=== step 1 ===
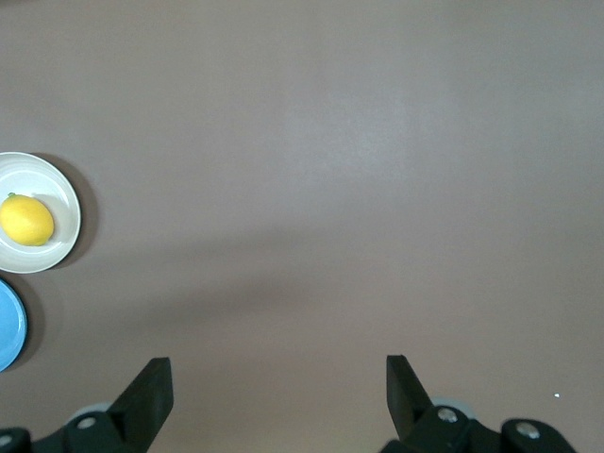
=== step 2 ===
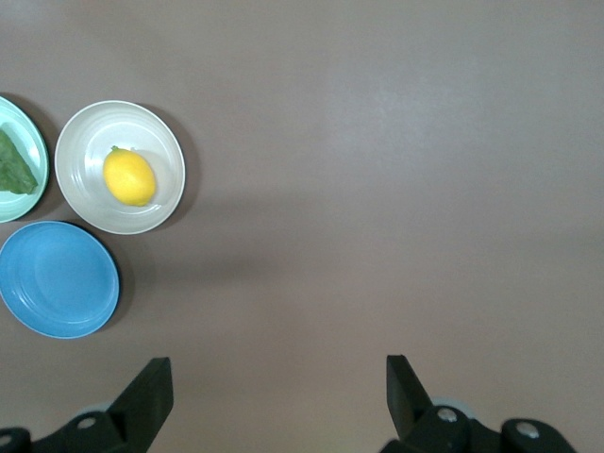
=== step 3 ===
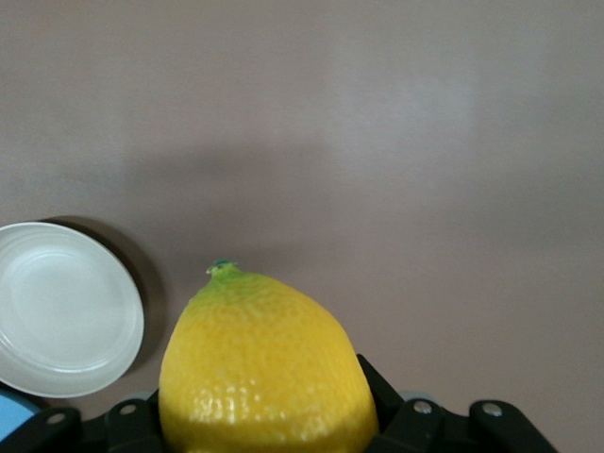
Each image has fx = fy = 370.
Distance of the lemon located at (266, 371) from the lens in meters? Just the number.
0.094
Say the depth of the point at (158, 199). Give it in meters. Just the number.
0.369
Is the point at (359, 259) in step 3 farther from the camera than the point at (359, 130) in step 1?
no
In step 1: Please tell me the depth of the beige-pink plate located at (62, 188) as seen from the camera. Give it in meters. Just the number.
0.592
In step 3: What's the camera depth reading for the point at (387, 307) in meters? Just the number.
0.394
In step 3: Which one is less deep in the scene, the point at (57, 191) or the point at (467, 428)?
point at (467, 428)
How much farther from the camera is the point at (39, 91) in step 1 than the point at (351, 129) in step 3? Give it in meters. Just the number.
0.233
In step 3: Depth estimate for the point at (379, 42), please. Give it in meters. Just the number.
0.338
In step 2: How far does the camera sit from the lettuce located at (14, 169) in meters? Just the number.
0.547
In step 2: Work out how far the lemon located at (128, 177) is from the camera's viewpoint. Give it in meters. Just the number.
0.506
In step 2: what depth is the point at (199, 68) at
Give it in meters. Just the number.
0.534
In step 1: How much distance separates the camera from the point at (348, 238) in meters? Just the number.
0.618
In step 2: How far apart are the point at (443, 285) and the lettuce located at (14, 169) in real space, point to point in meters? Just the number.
0.684
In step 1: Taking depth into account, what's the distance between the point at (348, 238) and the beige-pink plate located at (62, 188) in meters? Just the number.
0.478
